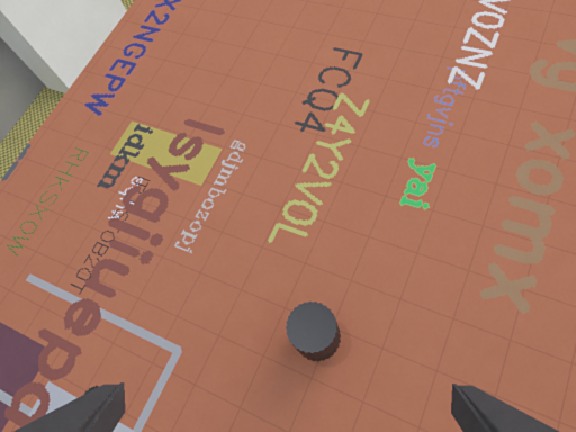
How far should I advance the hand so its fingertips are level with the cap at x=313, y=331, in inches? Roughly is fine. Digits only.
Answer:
3
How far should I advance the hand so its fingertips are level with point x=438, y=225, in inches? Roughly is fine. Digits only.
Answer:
4
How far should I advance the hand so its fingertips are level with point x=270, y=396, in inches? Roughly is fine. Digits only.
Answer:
3
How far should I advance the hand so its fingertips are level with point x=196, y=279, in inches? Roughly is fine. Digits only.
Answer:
4
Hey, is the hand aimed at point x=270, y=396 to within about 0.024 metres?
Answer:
no
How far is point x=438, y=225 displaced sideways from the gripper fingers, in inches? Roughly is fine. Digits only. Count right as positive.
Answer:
3
